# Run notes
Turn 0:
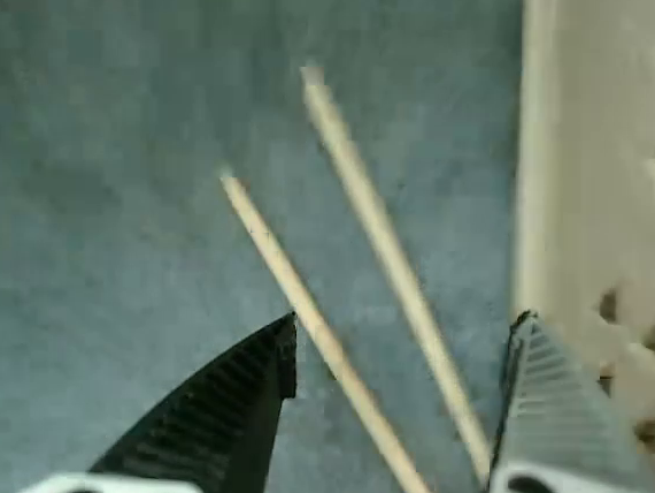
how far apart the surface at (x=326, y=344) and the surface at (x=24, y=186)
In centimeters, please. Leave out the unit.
8.7

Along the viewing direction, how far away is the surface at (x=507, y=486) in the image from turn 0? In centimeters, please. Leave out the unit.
7.3

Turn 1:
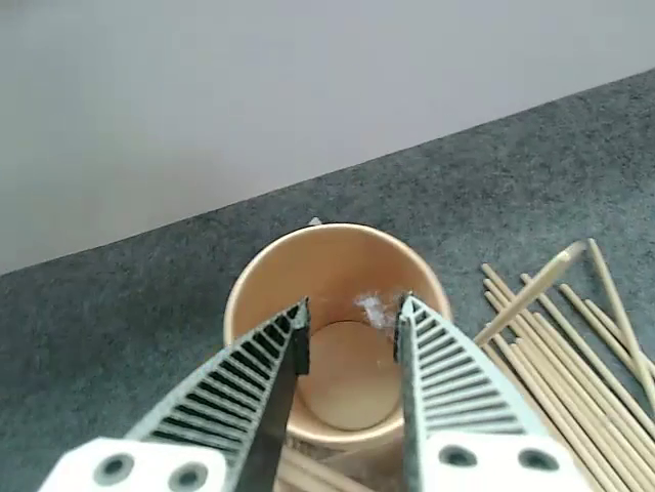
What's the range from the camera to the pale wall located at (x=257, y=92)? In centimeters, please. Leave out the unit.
35.3

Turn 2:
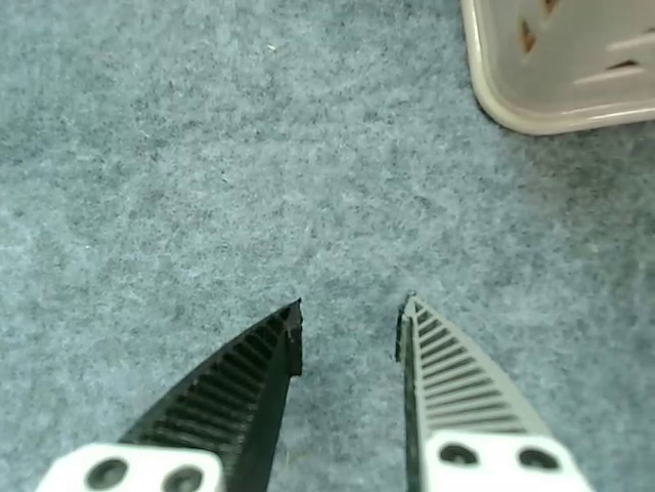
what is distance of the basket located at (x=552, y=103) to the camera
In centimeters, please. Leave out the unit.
11.4

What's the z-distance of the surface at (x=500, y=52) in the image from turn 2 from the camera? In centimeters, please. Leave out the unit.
11.2

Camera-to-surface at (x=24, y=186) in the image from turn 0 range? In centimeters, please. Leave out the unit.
13.4

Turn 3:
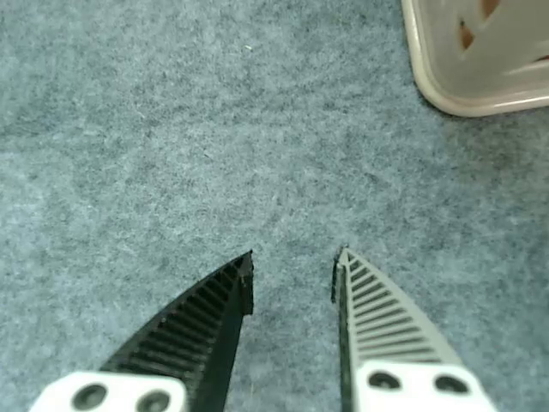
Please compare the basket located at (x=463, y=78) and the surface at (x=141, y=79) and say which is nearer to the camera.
basket located at (x=463, y=78)

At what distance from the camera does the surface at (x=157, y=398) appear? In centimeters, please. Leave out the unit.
6.8

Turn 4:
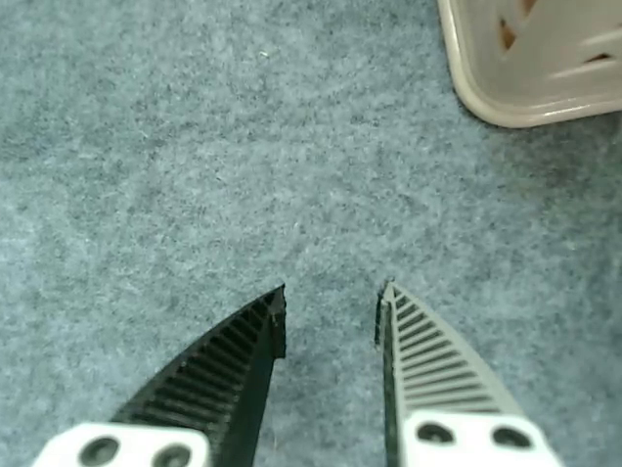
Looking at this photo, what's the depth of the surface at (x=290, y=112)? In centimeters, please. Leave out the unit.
13.4

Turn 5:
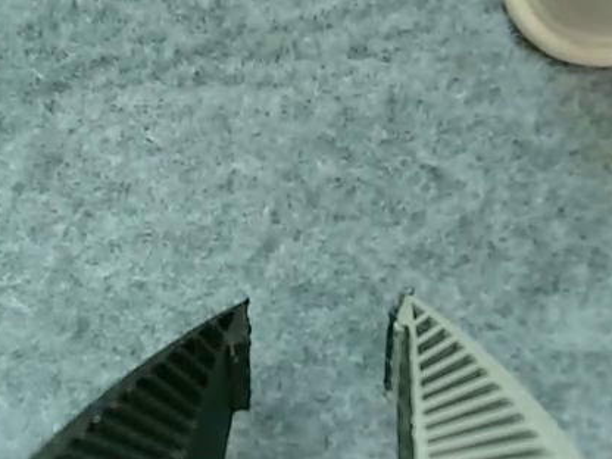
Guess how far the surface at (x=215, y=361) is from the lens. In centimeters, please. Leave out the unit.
11.0

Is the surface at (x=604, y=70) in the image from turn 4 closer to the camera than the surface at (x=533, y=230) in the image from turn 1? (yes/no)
Yes

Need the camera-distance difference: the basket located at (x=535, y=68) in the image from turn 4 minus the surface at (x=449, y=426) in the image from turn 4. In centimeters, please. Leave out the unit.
2.6

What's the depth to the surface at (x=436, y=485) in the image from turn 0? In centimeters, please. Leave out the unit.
13.6

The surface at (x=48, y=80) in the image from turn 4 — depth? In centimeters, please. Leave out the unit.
14.4

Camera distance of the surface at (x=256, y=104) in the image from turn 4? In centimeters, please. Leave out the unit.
13.5

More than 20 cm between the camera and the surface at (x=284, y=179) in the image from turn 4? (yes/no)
No

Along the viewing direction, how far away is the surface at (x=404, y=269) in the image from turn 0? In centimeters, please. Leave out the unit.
12.5

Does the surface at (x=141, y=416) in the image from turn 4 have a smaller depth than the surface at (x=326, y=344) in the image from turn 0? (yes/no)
Yes

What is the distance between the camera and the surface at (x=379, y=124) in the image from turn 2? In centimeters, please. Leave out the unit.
12.9

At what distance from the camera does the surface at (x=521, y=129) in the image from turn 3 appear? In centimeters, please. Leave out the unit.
12.2

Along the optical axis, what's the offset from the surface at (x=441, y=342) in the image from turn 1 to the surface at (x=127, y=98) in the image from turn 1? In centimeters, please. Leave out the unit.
22.7

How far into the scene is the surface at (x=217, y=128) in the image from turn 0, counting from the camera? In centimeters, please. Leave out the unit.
12.5

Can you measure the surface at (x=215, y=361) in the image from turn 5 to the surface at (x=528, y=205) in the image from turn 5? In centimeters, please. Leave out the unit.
6.4

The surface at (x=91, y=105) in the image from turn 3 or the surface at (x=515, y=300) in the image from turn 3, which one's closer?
surface at (x=515, y=300) in the image from turn 3

